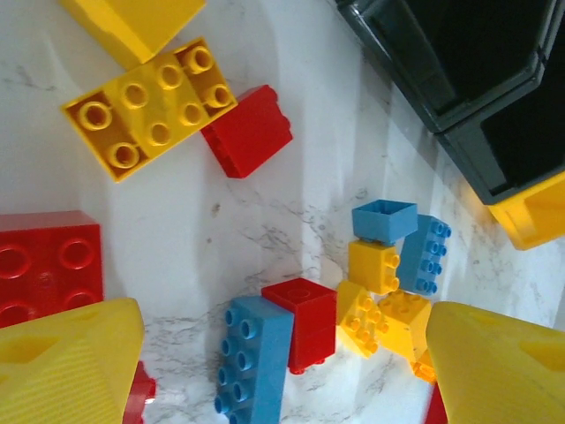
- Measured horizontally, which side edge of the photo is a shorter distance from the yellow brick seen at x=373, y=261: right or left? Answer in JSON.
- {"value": "right"}
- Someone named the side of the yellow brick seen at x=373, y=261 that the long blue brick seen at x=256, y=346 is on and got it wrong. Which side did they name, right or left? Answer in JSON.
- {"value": "right"}
